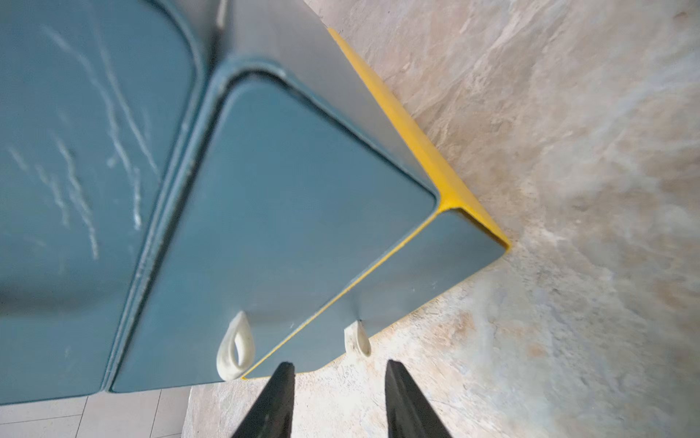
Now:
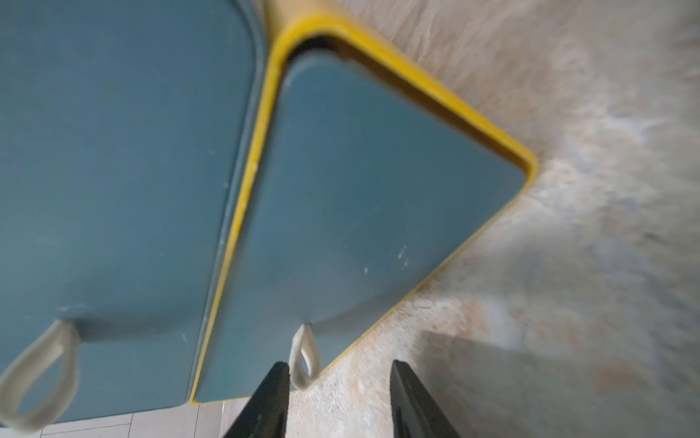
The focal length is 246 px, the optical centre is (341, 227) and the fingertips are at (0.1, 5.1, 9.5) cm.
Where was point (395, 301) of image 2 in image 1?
[412, 308]
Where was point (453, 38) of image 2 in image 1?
[464, 143]
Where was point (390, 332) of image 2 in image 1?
[405, 328]
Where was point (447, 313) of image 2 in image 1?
[450, 318]
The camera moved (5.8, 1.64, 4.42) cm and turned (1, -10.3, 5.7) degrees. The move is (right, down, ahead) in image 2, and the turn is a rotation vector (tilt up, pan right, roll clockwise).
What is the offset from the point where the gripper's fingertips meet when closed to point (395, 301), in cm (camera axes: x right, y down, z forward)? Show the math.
Same point in image 1: (412, 308)
Lens distortion: small
Corrected for the turn = (412, 308) rotated by (-1, 10.3, -5.7) degrees = (473, 309)
Disparity in x = 473 − 395 = 78 px
Pixels from centre = 473 − 341 = 132 px
Depth = (focal length × move right − pixels from centre × move ahead) / disparity = (246 × 5.8 − 132 × 4.42) / 78 = (1426.8 − 583.44) / 78 = 843.36 / 78 = 10.8 cm
Right of the camera ≈ 2.4 cm
Down from the camera ≈ 3.0 cm
Offset = (right, down, depth) − fingertips = (2.4, 3.0, 10.8) − (0.1, 5.1, 9.5) = (2.3, -2.1, 1.3) cm
Between the fingers? no
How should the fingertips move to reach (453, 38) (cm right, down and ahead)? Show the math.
Same point in image 1: (464, 143)
Lens distortion: small
Corrected for the turn = (464, 143) rotated by (-1, 10.3, -5.7) degrees = (514, 123)
Disparity in y = 123 − 38 = 85 px
Pixels from centre = 123 − 227 = -104 px
Depth = (focal length × move down − pixels from centre × move ahead) / disparity = (246 × 1.64 − (-104) × 4.42) / 85 = (403.44 − (-459.68)) / 85 = 863.12 / 85 = 10.2 cm
Right of the camera ≈ 4.7 cm
Down from the camera ≈ -7.3 cm
Offset = (right, down, depth) − fingertips = (4.7, -7.3, 10.2) − (0.1, 5.1, 9.5) = (4.6, -12.4, 0.7) cm
Between the fingers? no
